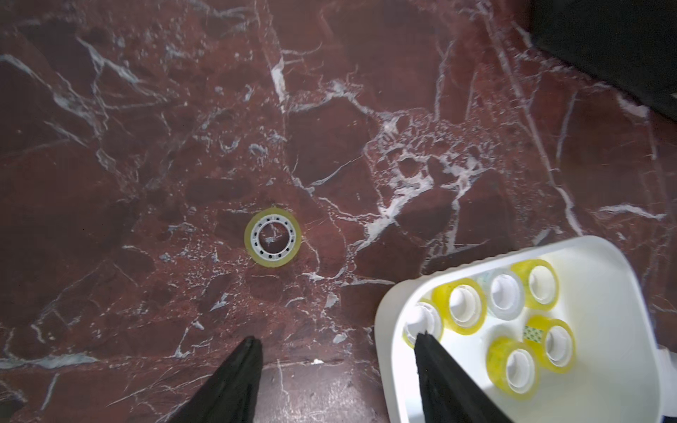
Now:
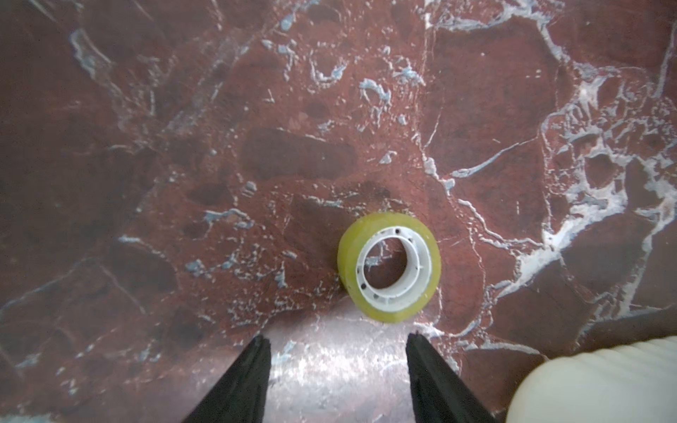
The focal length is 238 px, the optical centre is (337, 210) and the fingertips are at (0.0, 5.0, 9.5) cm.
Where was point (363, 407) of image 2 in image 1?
[277, 330]
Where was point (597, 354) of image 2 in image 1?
[432, 275]
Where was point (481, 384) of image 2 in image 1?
[357, 308]
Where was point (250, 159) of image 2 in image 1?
[191, 195]
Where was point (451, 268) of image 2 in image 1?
[321, 237]
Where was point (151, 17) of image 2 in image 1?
[134, 136]
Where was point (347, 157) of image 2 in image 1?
[246, 185]
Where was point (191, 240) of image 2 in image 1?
[162, 242]
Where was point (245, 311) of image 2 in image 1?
[196, 278]
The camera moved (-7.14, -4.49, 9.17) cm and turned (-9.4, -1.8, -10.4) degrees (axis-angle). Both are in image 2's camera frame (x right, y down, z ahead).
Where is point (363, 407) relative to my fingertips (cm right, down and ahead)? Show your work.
Same point in image 1: (277, 330)
Lens distortion: small
Corrected for the turn = (277, 330) rotated by (9.4, 1.8, 10.4) degrees = (272, 273)
Parallax in y = 273 - 407 = -134 px
Pixels from centre = 273 - 210 = 63 px
Depth = (focal length · move down - pixels from centre · move ahead) / parallax = (238 · (-4.49) - 63 · 9.17) / (-134) = (-1068.62 - 577.71) / (-134) = -1646.33 / (-134) = 12.3 cm
Right of the camera ≈ 1.3 cm
Down from the camera ≈ 9.6 cm
From the fingertips = (right, down, depth) - fingertips = (1.3, 9.6, 12.3) - (0.0, 5.0, 9.5) = (1.3, 4.6, 2.8) cm
Between the fingers? no
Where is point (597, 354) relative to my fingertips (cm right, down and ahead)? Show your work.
Same point in image 1: (432, 275)
Lens distortion: small
Corrected for the turn = (432, 275) rotated by (9.4, 1.8, 10.4) degrees = (428, 251)
Parallax in x = 428 - 597 = -169 px
Pixels from centre = 428 - 337 = 91 px
Depth = (focal length · move right - pixels from centre · move ahead) / parallax = (238 · (-7.14) - 91 · 9.17) / (-169) = (-1699.32 - 834.47) / (-169) = -2533.79 / (-169) = 15.0 cm
Right of the camera ≈ 16.5 cm
Down from the camera ≈ 8.5 cm
From the fingertips = (right, down, depth) - fingertips = (16.5, 8.5, 15.0) - (0.0, 5.0, 9.5) = (16.5, 3.5, 5.5) cm
Between the fingers? no
